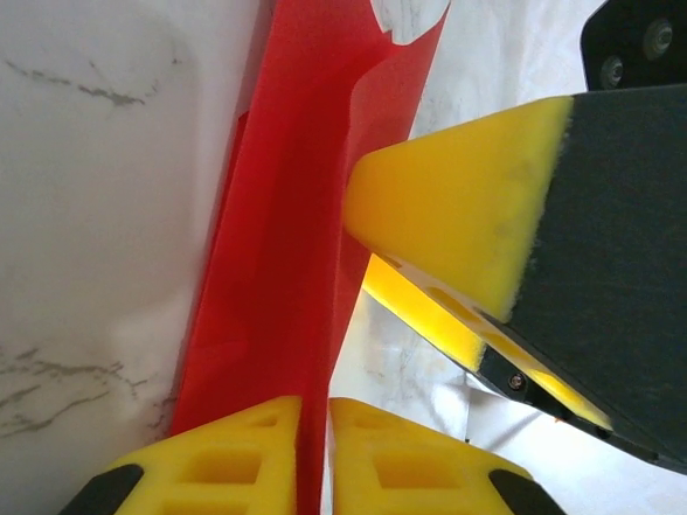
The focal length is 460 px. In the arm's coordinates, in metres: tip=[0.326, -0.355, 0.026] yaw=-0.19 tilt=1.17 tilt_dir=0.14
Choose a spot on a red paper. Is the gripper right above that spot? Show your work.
Red paper: at (338, 92)
Where the gripper would land: (250, 404)
Error right in the picture ≈ 0.031 m
Error up in the picture ≈ 0.070 m
Picture right, in the arm's axes = (cos(yaw), sin(yaw)) = (cos(-0.19), sin(-0.19)) = (0.982, -0.189)
Picture up, in the arm's axes = (-sin(yaw), cos(yaw)) = (0.189, 0.982)
Move = error right × picture right + error up × picture up = 0.031 × (0.982, -0.189) + 0.070 × (0.189, 0.982) = (0.044, 0.063) m
Goal = tip + move = (0.326, -0.355) + (0.044, 0.063) = (0.370, -0.292) m
Length of the move = √(0.044² + 0.063²) = 0.077 m
Lined up (within 0.02 m)? 0.077 ≥ 0.02, so no
